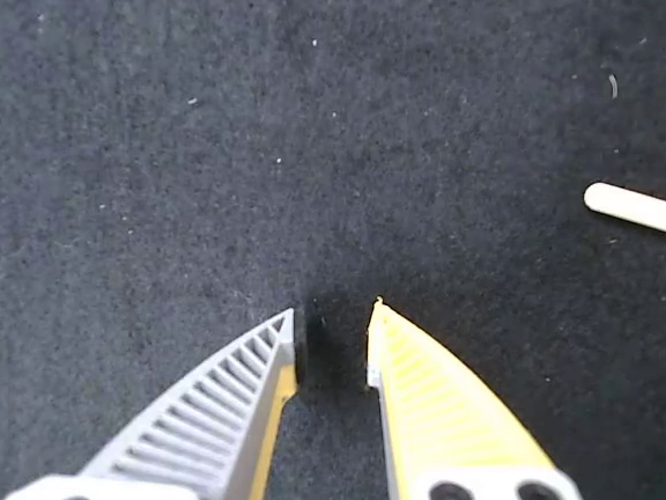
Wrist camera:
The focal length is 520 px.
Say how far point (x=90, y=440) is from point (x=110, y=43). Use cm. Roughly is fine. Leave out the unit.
10
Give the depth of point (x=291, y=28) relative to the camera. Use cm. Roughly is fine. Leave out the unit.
12
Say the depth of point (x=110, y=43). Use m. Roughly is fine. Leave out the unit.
0.12
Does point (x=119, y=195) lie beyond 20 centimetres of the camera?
No
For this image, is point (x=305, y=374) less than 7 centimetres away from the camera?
No
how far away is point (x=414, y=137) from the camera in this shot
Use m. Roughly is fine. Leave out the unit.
0.12
